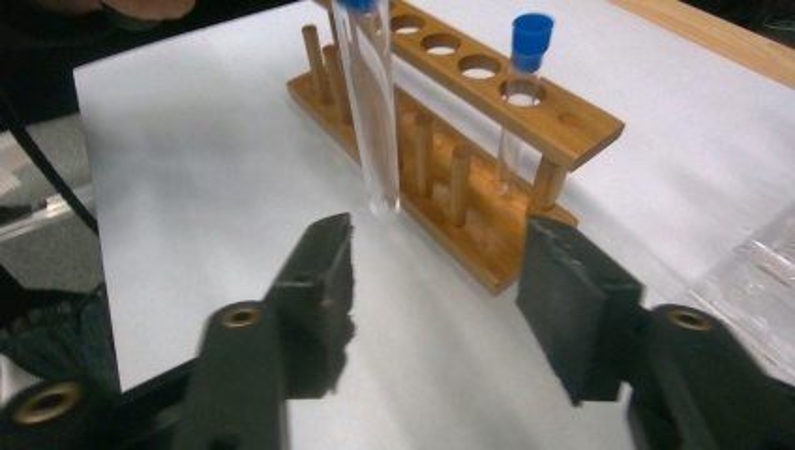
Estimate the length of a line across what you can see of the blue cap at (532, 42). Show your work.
Physical size ~ 1.4 cm
Edge pixels: (512, 40), (548, 44)
Size in pixels = sqrt((548 - 512)**2 + (44 - 40)**2) = 36 px
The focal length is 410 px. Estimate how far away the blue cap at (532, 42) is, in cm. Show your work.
Distance from the camera = focal length * physical size / size in pixels = 410 * 1.4 / 36 = 15.9 cm
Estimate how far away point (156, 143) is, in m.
0.322
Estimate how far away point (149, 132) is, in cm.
33.1
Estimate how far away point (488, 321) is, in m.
0.218
